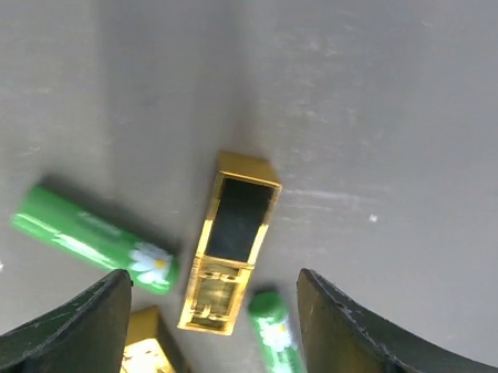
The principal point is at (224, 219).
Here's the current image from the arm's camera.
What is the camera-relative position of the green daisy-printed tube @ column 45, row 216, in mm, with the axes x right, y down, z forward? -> [-69, -1, 167]
